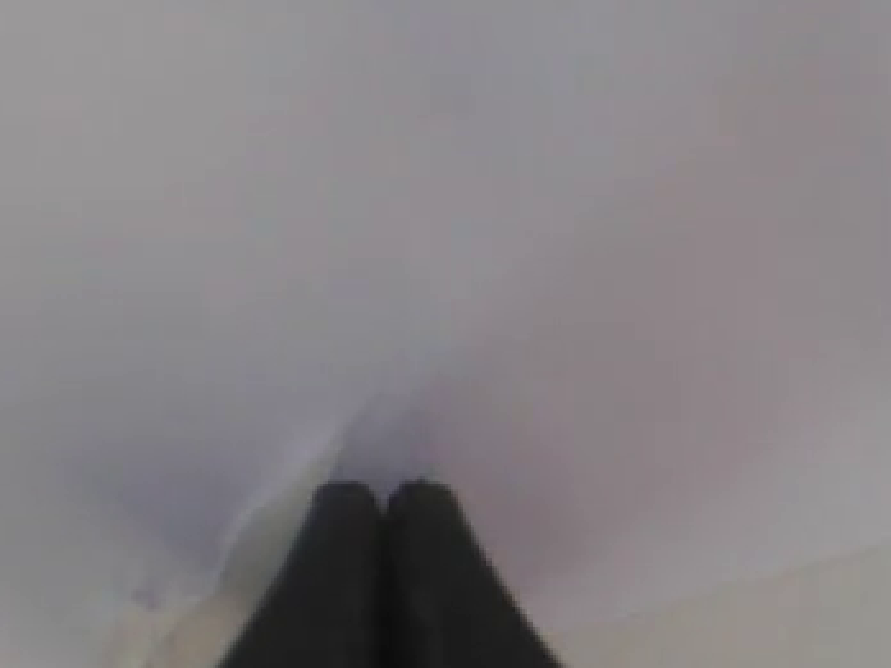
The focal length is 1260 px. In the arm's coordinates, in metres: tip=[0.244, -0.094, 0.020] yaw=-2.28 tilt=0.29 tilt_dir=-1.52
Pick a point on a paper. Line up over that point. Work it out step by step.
Paper: pixel (643, 93)
Going straight down, the gripper lands at: (365, 551)
Offset right in the picture ≈ 0.028 m
Offset up in the picture ≈ 0.045 m
Picture right, in the arm's axes = (cos(yaw), sin(yaw)) = (cos(-2.28), sin(-2.28)) = (-0.651, -0.759)
Picture up, in the arm's axes = (-sin(yaw), cos(yaw)) = (0.759, -0.651)
Move = offset right · picture right + offset up · picture up = 0.028 · (-0.651, -0.759) + 0.045 · (0.759, -0.651) = (0.016, -0.051) m
Goal = tip + move = (0.244, -0.094) + (0.016, -0.051) = (0.260, -0.145) m
Distance to move = √(0.016² + (-0.051)²) = 0.053 m
Lined up before the move (within 0.02 m)? 0.053 ≥ 0.02, so no
